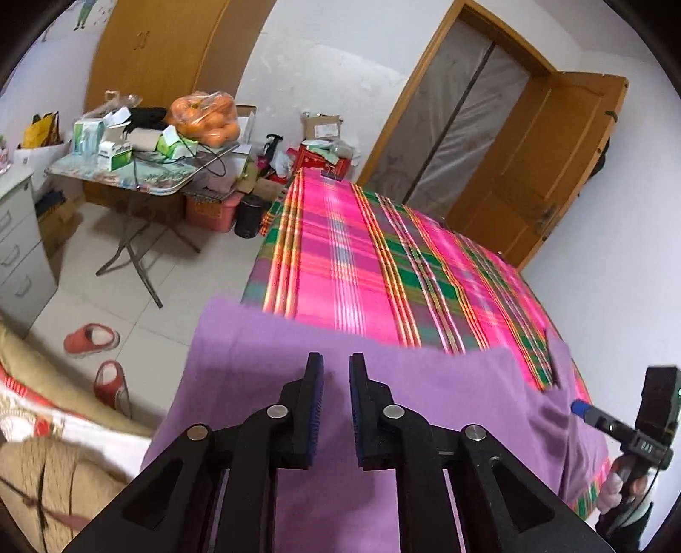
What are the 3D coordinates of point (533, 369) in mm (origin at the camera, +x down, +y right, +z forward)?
(134, 336, 351)

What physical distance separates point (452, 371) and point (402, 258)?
0.22 metres

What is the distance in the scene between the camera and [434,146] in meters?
1.67

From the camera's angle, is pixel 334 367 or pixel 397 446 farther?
pixel 334 367

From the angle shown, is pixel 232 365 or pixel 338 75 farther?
pixel 338 75

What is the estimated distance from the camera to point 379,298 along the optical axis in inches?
12.28

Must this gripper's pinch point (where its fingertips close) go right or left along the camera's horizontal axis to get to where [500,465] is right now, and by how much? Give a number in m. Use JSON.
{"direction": "right", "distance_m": 0.045}

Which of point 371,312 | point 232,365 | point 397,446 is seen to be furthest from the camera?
point 371,312

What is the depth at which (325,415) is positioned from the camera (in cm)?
16.9

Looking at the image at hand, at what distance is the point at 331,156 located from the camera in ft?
4.17

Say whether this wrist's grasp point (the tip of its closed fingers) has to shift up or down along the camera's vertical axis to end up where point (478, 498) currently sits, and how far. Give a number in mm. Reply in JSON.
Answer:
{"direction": "down", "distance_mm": 17}

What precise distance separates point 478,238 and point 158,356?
5.937 feet

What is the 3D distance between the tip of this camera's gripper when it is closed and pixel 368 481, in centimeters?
10.0

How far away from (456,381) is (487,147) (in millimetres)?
2134

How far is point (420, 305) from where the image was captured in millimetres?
340

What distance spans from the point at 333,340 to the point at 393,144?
1883 mm

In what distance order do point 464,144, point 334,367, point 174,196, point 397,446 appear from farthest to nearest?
1. point 464,144
2. point 174,196
3. point 334,367
4. point 397,446

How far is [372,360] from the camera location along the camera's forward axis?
0.22m

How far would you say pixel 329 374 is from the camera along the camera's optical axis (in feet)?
0.64

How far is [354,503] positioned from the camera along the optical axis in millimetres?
133

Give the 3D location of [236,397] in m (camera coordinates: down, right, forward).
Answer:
(0.065, -0.064, 0.146)

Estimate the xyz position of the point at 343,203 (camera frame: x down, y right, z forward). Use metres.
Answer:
(-0.172, 0.009, 0.484)

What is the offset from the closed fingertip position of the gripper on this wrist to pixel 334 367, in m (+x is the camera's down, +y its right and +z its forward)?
(0.023, -0.004, 0.069)

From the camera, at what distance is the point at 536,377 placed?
339mm

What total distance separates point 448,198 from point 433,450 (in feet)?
7.33

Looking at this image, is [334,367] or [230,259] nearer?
[334,367]

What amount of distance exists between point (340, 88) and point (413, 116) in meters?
0.61
